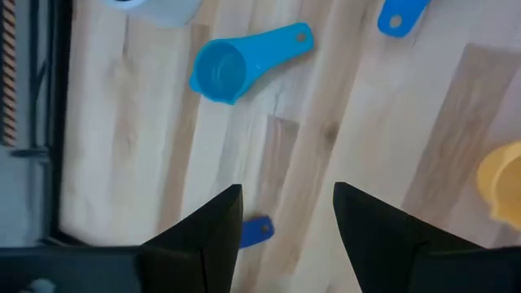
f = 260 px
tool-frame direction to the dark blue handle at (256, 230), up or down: Down.
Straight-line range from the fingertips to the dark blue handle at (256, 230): 24 centimetres.
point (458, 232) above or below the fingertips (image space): Below.
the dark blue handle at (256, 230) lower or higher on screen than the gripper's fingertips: Lower.
